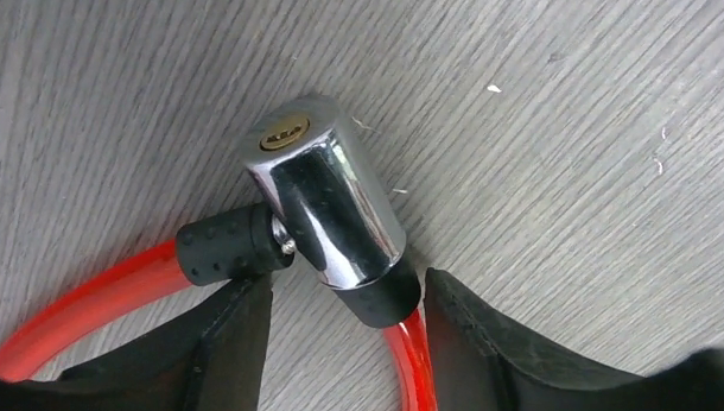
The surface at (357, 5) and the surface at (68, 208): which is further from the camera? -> the surface at (68, 208)
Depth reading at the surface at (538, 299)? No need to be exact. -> 17 centimeters
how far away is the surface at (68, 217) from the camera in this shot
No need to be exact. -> 13 centimeters
